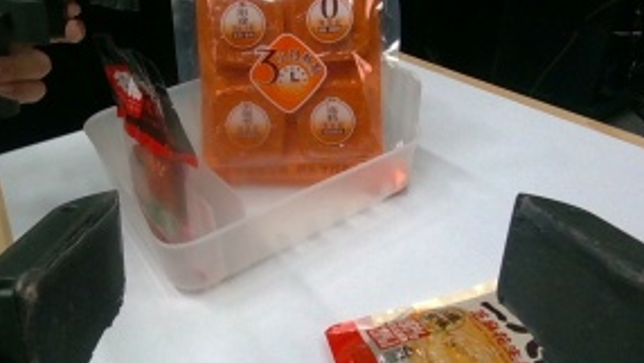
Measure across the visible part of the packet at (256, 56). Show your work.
True size ≈ 17.2 cm
Edges: (179, 56), (390, 56)
Apparent size = 390 - 179 = 211 px
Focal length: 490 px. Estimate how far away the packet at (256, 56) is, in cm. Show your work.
Distance from the camera = focal length · true size / apparent size = 490 · 17.2 / 211 = 39.9 cm
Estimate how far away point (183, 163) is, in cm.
29.9
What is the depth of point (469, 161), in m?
0.433
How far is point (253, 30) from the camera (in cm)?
38.5
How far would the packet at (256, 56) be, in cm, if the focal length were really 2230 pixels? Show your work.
Distance from the camera = focal length · true size / apparent size = 2230 · 17.2 / 211 = 181.8 cm
